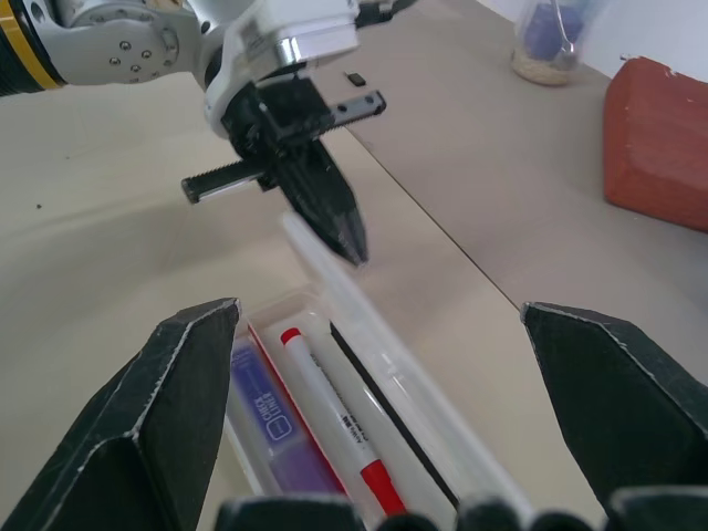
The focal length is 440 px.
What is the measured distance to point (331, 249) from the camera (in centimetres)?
23.9

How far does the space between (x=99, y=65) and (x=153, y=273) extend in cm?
13.9

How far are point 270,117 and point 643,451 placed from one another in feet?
0.671

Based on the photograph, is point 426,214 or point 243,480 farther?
point 426,214

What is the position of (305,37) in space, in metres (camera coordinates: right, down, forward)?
(-0.020, -0.099, 0.189)

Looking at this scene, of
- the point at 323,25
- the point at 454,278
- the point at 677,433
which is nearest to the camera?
the point at 677,433

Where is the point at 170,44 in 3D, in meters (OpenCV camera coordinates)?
(-0.104, -0.127, 0.250)

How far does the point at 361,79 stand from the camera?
20.56 inches

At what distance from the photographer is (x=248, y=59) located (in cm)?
21.0

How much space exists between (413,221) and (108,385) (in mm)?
329

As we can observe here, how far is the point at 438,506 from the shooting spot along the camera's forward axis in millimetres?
231

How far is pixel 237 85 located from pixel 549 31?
46.3 centimetres

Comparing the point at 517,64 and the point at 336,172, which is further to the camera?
the point at 517,64

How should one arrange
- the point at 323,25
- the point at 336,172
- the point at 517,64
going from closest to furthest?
the point at 323,25, the point at 336,172, the point at 517,64

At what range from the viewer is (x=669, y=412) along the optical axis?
0.061 m

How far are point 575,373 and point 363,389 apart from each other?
0.638 ft

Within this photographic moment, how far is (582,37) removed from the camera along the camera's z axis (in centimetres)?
52.1

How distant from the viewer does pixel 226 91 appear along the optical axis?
0.231 meters

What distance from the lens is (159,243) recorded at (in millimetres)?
334

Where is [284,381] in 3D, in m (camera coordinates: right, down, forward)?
(-0.040, 0.071, 0.268)

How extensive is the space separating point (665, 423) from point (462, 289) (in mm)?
273

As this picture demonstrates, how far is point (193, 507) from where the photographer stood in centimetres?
7.1

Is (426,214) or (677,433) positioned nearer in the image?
(677,433)
